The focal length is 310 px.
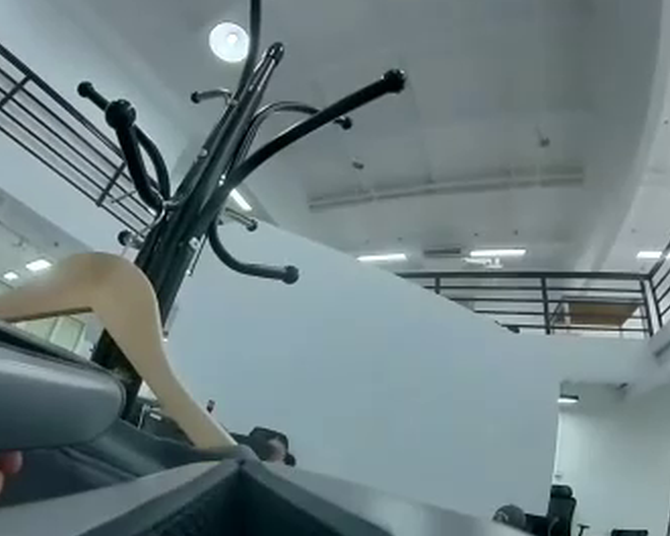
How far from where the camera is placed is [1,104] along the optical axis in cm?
198.3

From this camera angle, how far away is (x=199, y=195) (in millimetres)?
286

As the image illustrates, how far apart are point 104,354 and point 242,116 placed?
0.314 metres

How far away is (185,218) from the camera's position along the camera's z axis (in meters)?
0.270

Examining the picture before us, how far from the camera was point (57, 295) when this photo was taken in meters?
0.156

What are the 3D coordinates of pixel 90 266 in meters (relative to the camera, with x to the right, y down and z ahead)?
(-0.171, -0.006, 0.173)

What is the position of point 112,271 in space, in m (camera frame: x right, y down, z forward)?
(-0.153, -0.002, 0.178)

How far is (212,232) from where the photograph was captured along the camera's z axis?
298 millimetres

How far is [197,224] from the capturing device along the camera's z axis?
27.3cm

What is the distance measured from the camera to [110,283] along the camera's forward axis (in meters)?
0.174

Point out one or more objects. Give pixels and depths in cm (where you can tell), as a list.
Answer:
- hanger (106,307)
- rack (238,135): 34.8 cm

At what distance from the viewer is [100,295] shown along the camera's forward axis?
168 mm
